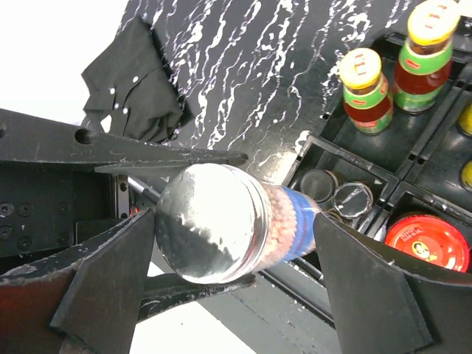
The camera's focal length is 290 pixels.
the black tray at (415, 129) forward offset from the gripper tips along the tool axis = 22.0 centimeters
the red-lidded jar at (426, 237) lateral displacement from the gripper axis = right: 17.2 centimeters
fingertip-to-black tray at (415, 129) lateral offset = right: 24.2 centimeters
remaining stroke from the gripper tips to the red-lidded jar at (426, 237) = 4.5 centimeters
